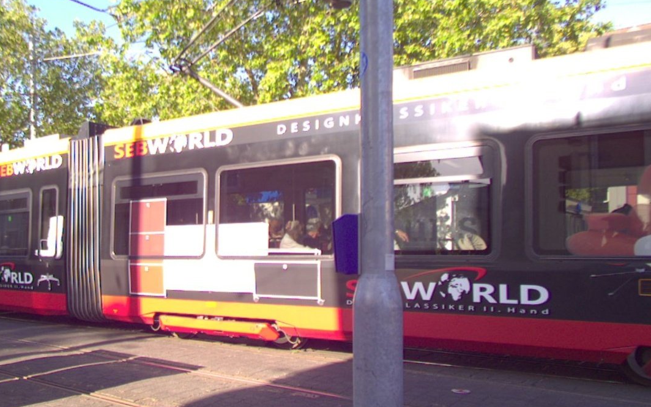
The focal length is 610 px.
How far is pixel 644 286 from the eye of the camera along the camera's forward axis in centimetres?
624

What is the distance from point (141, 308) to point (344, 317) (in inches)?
129

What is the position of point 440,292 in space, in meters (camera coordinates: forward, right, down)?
(6.97, 1.22, 0.95)

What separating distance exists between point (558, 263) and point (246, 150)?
13.0ft

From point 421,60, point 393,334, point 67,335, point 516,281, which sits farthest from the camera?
point 67,335

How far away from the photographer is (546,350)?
6.66 metres

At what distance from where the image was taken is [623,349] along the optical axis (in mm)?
6333

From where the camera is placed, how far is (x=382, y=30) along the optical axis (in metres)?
1.98

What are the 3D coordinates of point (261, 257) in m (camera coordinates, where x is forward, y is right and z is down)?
(8.00, -0.85, 0.69)

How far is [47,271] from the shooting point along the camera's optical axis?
9.91 meters

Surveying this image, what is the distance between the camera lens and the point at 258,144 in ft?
27.1

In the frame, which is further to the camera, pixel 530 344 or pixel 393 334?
pixel 393 334

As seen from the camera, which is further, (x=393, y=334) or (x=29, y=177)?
(x=29, y=177)

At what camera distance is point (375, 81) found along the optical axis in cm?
196

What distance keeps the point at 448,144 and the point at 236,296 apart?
326 centimetres

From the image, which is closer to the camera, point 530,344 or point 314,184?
point 530,344

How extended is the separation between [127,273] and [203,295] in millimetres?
1441

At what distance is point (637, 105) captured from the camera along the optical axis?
636 cm

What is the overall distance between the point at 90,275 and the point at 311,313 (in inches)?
160

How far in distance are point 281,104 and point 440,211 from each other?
2.50 metres

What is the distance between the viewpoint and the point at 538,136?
676 cm

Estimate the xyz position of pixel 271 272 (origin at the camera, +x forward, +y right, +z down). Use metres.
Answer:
(7.90, -0.70, 0.86)

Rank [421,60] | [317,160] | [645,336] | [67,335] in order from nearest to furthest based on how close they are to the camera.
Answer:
1. [421,60]
2. [645,336]
3. [317,160]
4. [67,335]
